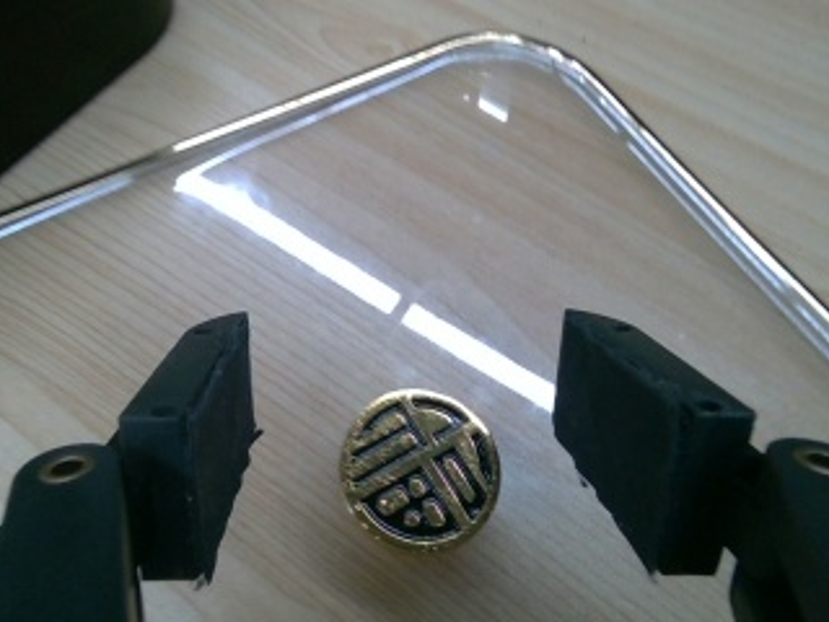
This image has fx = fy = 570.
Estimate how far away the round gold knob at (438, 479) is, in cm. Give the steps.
Actual size ≈ 3.3 cm
Endpoints: (348, 434), (494, 507)
Apparent size = √((494 - 348)² + (507 - 434)²) = 163 px
Distance = focal length × actual size / apparent size = 570 × 3.3 / 163 = 11.5 cm
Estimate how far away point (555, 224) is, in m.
0.175
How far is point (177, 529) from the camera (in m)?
0.068
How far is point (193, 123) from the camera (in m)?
0.188
